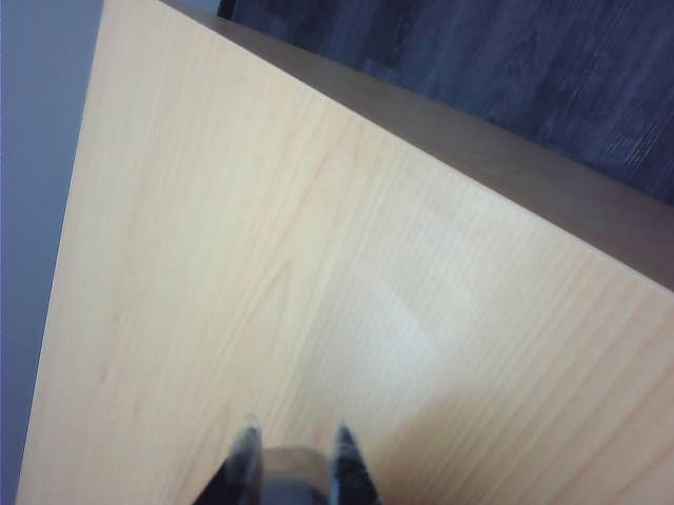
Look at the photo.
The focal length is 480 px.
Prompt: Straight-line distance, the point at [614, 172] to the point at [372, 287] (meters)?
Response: 0.882 m

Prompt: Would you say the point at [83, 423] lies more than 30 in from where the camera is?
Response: No

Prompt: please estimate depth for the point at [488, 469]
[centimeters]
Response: 18.8 cm

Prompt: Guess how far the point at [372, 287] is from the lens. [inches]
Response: 9.1 in

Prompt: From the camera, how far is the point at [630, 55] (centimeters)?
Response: 90.4 cm

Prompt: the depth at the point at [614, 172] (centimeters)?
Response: 93.0 cm

